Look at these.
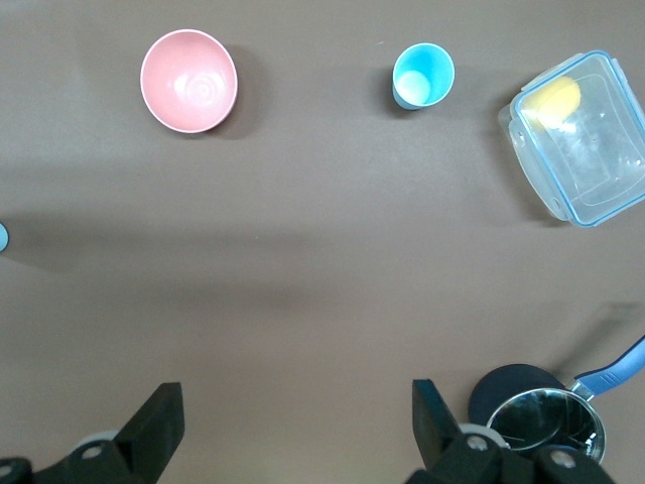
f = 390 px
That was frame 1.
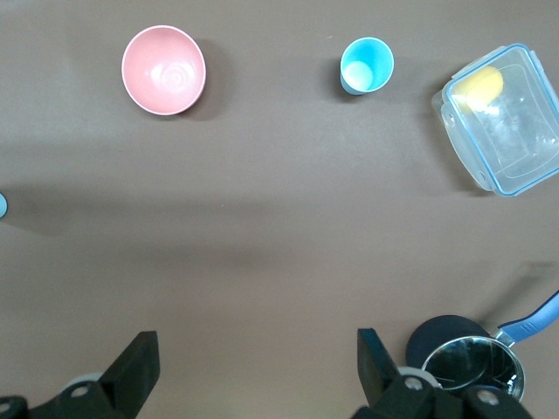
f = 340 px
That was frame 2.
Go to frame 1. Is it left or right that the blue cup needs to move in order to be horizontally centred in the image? Left
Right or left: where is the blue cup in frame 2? Right
